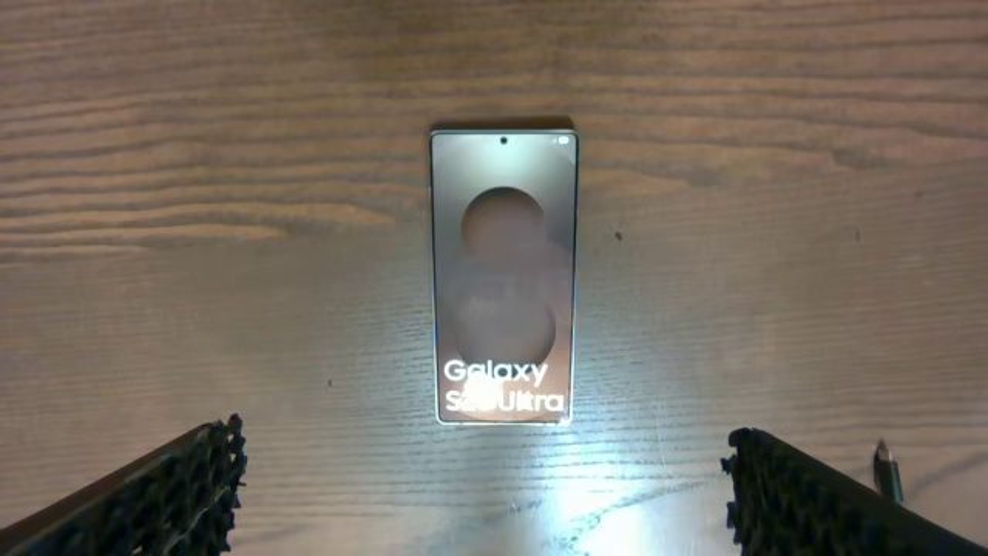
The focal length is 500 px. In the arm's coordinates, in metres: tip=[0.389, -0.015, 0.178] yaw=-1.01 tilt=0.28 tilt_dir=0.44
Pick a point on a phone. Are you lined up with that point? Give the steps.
Phone: pixel (502, 278)
Spot straight below the gripper: (484, 281)
Gap right in the picture ≈ 0.010 m
Gap up in the picture ≈ 0.002 m
Picture right, in the arm's axes = (cos(yaw), sin(yaw)) = (cos(-1.01), sin(-1.01)) = (0.532, -0.847)
Picture up, in the arm's axes = (-sin(yaw), cos(yaw)) = (0.847, 0.532)
Move = gap right · picture right + gap up · picture up = 0.010 · (0.532, -0.847) + 0.002 · (0.847, 0.532) = (0.007, -0.007) m
Goal = tip + move = (0.389, -0.015) + (0.007, -0.007) = (0.396, -0.022) m
Distance to move = √(0.007² + (-0.007)²) = 0.010 m
Lined up (within 0.02 m)? 0.010 < 0.02, so yes
